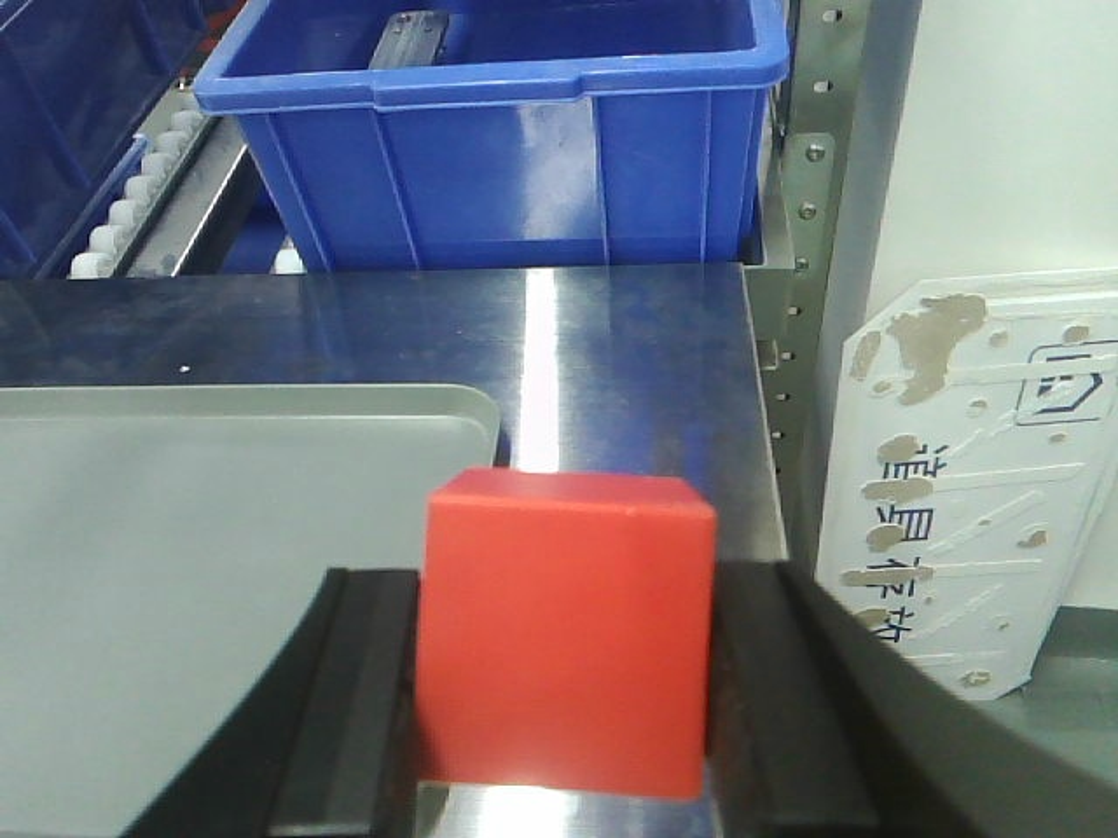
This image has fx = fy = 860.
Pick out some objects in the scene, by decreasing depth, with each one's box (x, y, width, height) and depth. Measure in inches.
1. blue plastic bin: [0, 0, 204, 278]; 28.9 in
2. blue plastic bin: [196, 0, 592, 271]; 20.7 in
3. gray tray: [0, 386, 500, 450]; 16.4 in

